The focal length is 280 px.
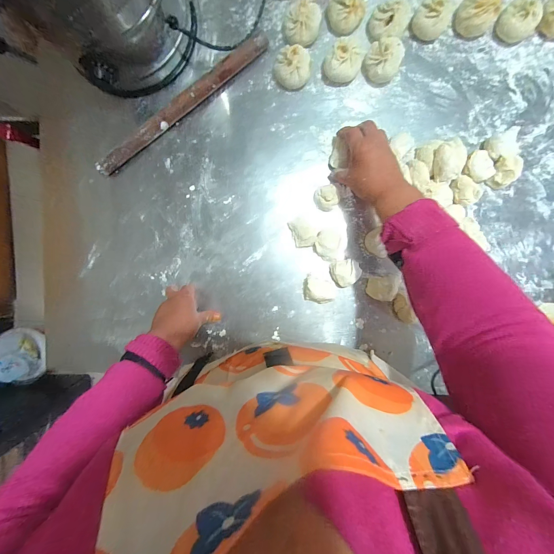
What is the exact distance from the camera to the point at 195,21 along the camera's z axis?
487 mm

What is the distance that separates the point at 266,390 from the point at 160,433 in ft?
0.290

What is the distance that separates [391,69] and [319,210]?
9.88 inches

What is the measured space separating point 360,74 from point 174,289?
1.669 feet

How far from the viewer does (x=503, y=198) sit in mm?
495

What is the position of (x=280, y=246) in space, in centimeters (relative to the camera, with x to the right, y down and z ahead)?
(0.7, -5.8, 51.9)

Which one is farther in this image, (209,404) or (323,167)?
(323,167)

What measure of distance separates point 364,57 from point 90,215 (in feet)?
1.893

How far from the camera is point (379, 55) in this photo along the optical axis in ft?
1.475

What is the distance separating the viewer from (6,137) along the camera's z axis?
20.93 inches

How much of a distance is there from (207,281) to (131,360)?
201 millimetres

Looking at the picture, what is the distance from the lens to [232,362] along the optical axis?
361mm

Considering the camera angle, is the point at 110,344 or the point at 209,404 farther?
the point at 110,344

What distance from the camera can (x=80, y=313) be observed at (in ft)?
1.858

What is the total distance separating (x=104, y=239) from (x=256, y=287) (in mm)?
315

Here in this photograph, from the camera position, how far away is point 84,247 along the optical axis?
21.42 inches

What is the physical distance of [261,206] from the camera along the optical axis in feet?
1.692

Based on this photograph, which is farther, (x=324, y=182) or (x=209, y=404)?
(x=324, y=182)

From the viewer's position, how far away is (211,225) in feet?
1.732

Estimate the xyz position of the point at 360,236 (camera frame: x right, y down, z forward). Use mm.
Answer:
(156, -75, 518)

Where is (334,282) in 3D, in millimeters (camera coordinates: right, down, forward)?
(108, 10, 516)
